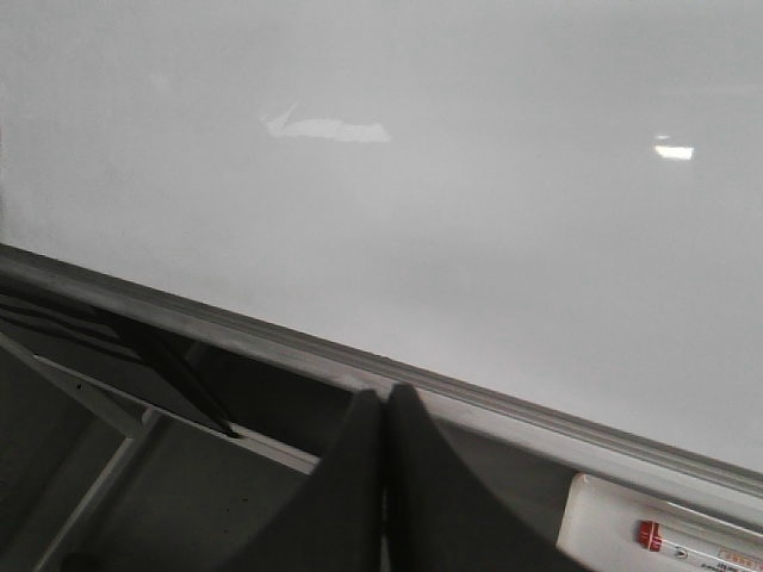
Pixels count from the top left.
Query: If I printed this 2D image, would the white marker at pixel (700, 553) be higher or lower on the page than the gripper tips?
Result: lower
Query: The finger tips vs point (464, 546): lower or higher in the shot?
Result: higher
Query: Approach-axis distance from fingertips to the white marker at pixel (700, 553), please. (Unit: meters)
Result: 0.139 m
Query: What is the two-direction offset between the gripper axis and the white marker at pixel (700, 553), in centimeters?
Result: 16.8 cm to the right, then 17.8 cm down
